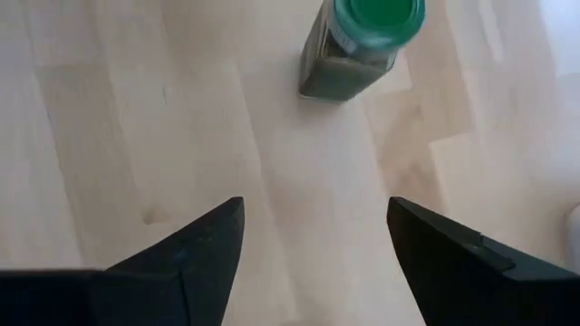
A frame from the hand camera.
the point at (199, 178) camera depth: 9 in.
depth gap the point at (164, 102) vs the jar at (363, 45): 3 in.
the point at (389, 184) depth: 10 in.
straight-line distance the point at (189, 273) to the jar at (363, 45): 5 in.
closer to camera (the point at (21, 149) vs the point at (399, 212)): The point at (399, 212).
nearer item, the point at (189, 273) vs the point at (146, 82): The point at (189, 273).
